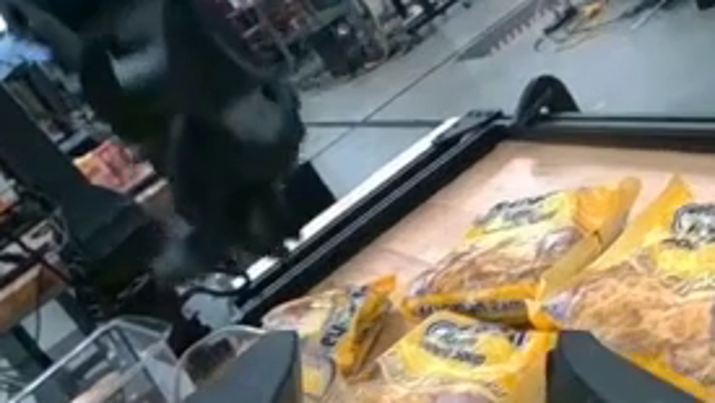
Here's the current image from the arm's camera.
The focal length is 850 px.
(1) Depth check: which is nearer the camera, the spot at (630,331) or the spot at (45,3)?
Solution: spot at (630,331)
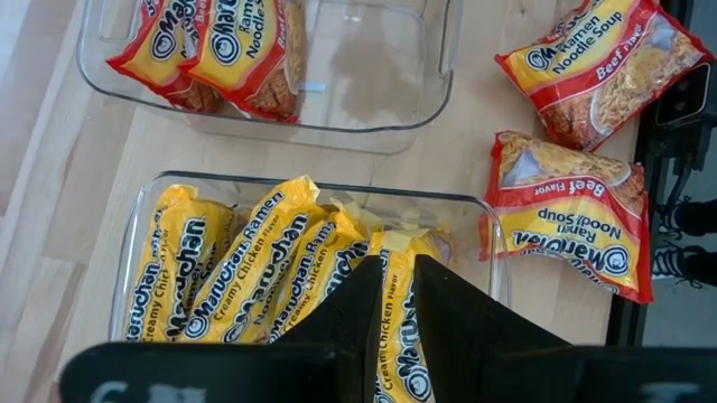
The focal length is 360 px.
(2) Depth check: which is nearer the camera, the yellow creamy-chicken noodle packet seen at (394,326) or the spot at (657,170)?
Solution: yellow creamy-chicken noodle packet seen at (394,326)
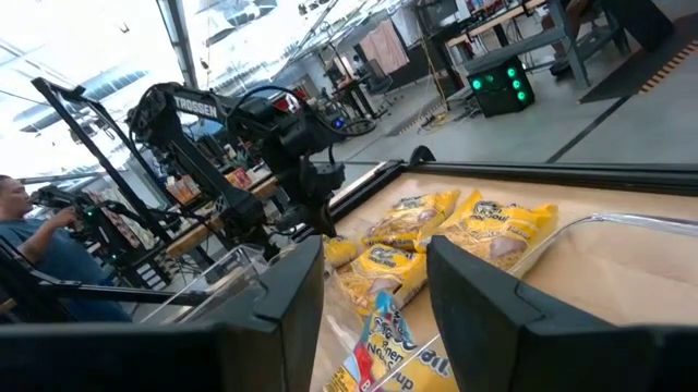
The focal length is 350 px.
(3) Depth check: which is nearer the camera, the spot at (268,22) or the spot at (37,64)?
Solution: spot at (37,64)
